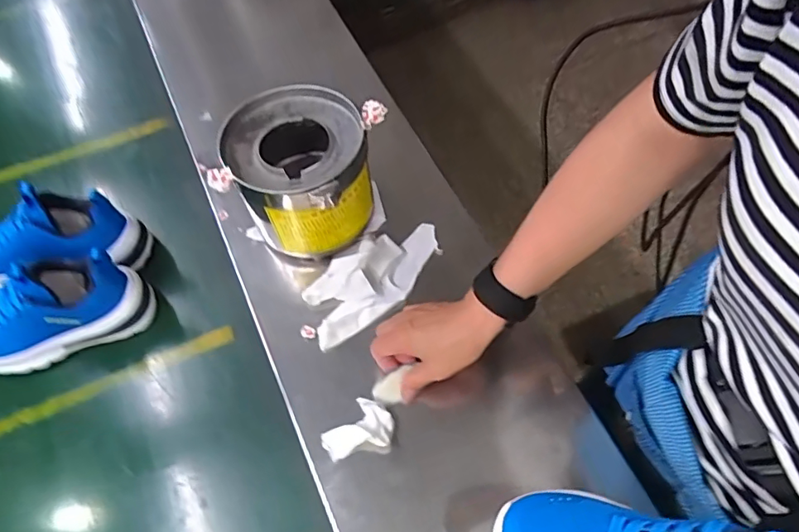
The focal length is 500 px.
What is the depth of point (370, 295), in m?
0.516
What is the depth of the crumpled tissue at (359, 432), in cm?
47.7
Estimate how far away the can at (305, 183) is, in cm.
54.3
